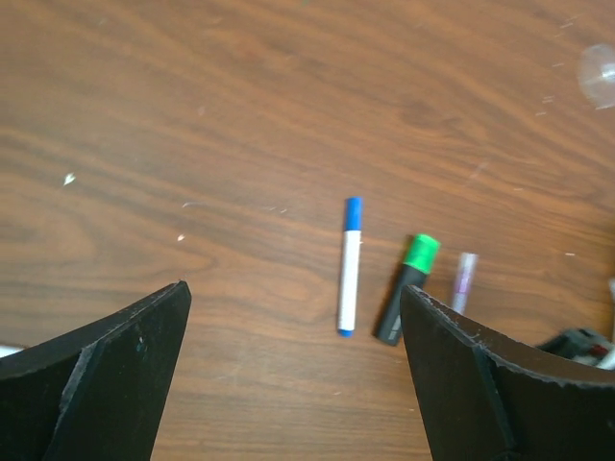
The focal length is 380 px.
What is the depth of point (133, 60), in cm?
28.7
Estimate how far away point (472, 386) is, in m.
0.084
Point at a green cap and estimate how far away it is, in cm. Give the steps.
Pixel: (421, 254)
Endpoints: (415, 268), (430, 237)
Size in the image = √((430 − 415)² + (268 − 237)²) = 34 px
Actual size ≈ 3.3 cm
Distance from the camera = focal length × actual size / size in the image = 380 × 3.3 / 34 = 36.9 cm
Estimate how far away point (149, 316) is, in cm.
11.2
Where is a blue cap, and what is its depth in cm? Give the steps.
Pixel: (356, 202)
Endpoints: (352, 230), (354, 196)
Size in the image = √((354 − 352)² + (230 − 196)²) = 34 px
Actual size ≈ 3.0 cm
Distance from the camera = focal length × actual size / size in the image = 380 × 3.0 / 34 = 33.5 cm
